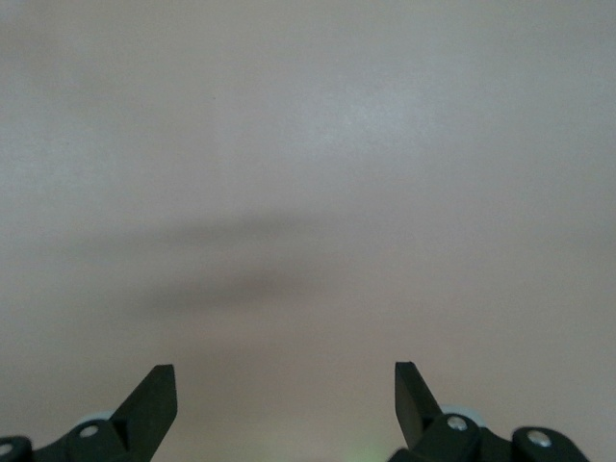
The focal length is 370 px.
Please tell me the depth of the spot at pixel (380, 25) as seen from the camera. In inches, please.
approx. 21 in

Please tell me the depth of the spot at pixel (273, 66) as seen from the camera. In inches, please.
approx. 22 in

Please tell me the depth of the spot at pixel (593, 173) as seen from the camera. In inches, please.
approx. 23 in

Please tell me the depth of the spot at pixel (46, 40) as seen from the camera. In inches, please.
approx. 21 in

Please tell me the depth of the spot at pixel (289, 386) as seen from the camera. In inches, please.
approx. 25 in

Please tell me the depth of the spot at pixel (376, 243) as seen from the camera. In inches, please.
approx. 24 in

